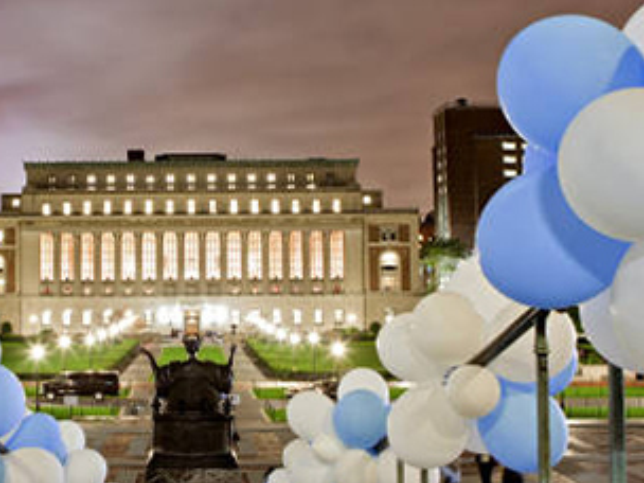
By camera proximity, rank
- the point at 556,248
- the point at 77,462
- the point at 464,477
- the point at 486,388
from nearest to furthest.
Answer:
the point at 556,248 < the point at 486,388 < the point at 77,462 < the point at 464,477

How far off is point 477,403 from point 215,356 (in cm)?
4905

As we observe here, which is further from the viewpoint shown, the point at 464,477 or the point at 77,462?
the point at 464,477

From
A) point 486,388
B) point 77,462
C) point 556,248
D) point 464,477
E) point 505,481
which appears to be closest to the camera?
point 556,248

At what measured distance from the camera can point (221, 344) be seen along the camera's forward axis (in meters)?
71.6

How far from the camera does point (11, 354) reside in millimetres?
54583

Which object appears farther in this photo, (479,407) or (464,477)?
(464,477)

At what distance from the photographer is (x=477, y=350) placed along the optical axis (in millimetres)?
5345

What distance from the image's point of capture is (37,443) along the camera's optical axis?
633cm

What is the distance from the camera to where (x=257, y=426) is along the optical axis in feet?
93.1

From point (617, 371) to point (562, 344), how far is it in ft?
4.42

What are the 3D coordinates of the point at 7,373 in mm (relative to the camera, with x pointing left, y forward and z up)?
(2281, 5119, -970)

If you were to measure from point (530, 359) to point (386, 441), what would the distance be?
1914 mm

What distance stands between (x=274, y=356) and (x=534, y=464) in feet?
170

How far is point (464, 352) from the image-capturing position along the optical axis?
5.16 meters

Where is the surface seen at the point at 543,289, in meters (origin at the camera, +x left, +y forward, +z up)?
(-1.01, 3.73, -0.22)

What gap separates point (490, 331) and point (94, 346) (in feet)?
197

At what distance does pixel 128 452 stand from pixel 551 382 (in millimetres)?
20247

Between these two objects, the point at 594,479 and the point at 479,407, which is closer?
the point at 479,407

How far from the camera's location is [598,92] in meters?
3.60

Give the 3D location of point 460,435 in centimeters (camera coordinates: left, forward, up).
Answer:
(-92, 541, -133)

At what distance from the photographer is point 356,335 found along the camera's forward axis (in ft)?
263

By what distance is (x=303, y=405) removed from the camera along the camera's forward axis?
297 inches
